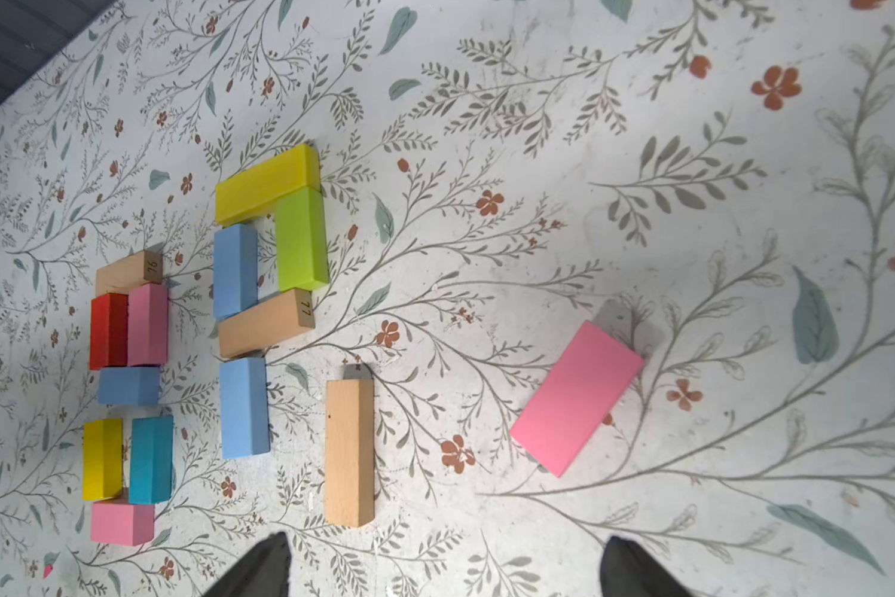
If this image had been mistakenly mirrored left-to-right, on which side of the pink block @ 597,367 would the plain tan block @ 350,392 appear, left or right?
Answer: Right.
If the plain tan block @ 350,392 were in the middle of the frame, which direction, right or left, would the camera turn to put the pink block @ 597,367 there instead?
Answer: Right.
